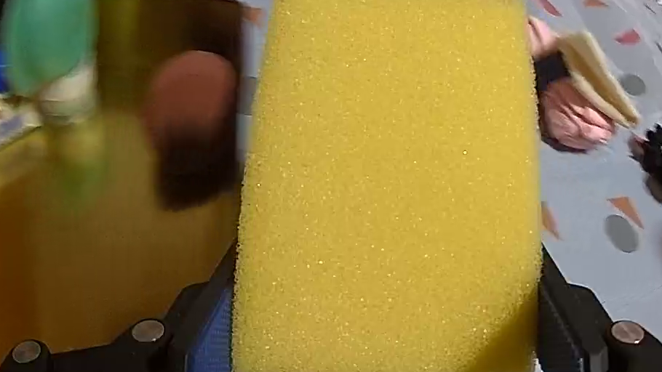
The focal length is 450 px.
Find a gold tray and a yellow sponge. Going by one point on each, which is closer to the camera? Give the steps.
Gold tray: pixel (54, 242), depth ≈ 16.0 cm
Yellow sponge: pixel (389, 225), depth ≈ 9.6 cm
Compare the depths: 9.6 < 16.0
Closer: yellow sponge
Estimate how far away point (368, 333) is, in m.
0.088
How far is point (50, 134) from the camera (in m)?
0.192
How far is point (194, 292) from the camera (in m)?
0.083
